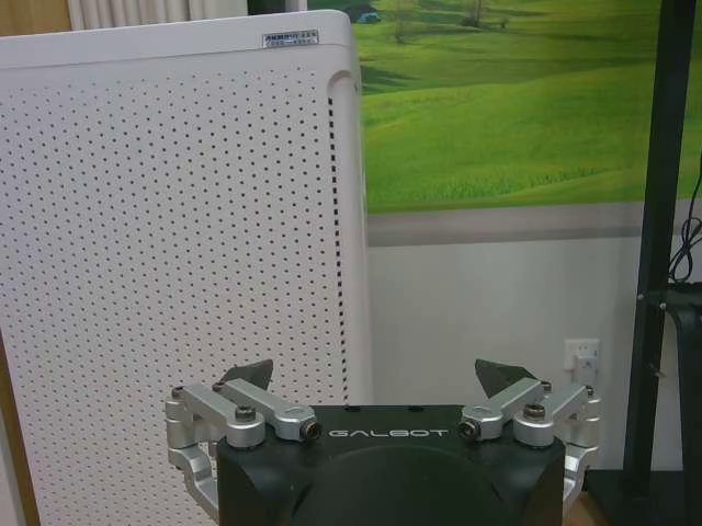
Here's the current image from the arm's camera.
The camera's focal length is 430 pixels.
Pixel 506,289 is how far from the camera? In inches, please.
42.7 in
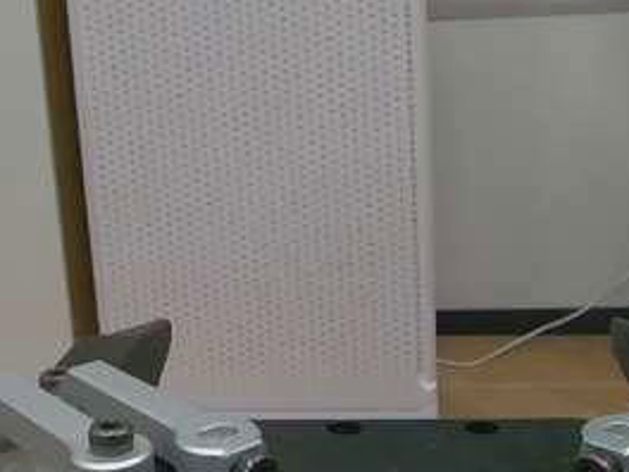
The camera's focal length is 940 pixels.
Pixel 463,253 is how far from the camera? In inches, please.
79.9 in
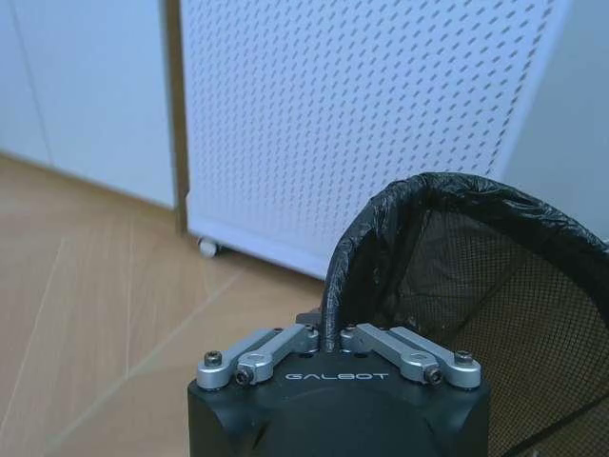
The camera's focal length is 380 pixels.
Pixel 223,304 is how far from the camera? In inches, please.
28.1 in
